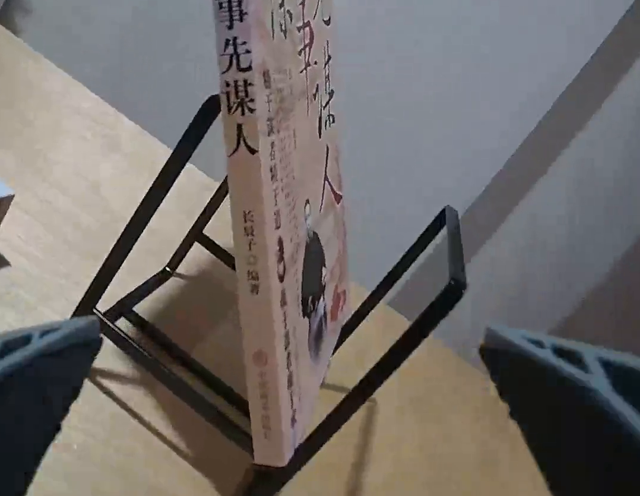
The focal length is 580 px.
In the real scene, point (87,166) and point (280,145) are separated by 23.3 centimeters, point to point.
Relative to the camera, point (426,43) sits at a depth of 121.7 centimeters.
Going straight from point (426,43) to point (462,320) covers 78.3 centimeters.
Point (387,65) lies at roughly 124.4 centimeters from the camera.
In this image, the depth of point (333,267) is roughly 32.3 centimeters.
Point (85,343) is at a depth of 10.7 centimeters.
Point (462,320) has a depth from the camera of 163.4 centimeters.
